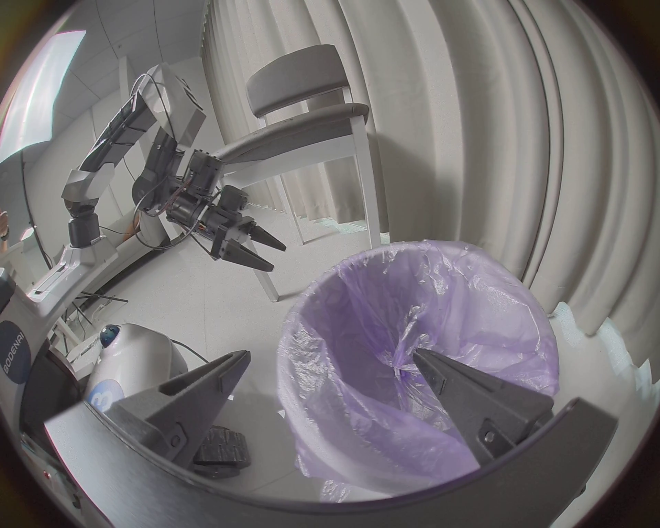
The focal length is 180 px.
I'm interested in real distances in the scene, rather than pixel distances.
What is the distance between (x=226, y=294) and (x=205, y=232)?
1.697ft

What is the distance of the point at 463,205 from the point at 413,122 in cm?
25.9

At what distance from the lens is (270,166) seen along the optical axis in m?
0.322

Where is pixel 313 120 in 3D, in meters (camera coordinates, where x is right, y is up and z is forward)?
(-0.028, 0.249, 0.256)

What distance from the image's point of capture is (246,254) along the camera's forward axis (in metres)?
0.226

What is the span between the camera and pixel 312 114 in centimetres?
25.3

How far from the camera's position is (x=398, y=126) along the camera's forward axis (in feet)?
1.280

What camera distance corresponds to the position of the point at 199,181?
22.4cm

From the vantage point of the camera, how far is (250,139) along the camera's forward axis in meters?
0.279

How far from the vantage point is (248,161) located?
1.036ft

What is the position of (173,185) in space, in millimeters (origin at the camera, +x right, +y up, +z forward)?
(-258, 128, 218)

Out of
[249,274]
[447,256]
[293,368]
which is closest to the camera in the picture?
[293,368]

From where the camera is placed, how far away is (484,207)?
13.07 inches

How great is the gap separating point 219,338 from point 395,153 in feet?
2.458

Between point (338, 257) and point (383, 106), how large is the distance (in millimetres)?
521

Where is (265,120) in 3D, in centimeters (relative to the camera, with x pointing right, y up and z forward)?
(-25.6, 57.1, 56.8)

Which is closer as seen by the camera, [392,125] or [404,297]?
[404,297]

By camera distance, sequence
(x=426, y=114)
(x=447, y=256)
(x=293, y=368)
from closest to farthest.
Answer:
(x=293, y=368) < (x=447, y=256) < (x=426, y=114)

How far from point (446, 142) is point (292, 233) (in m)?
0.859

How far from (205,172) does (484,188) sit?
55.7 centimetres

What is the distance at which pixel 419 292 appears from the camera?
21.1cm

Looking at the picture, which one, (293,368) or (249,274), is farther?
(249,274)

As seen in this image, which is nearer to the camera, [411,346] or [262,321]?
[411,346]
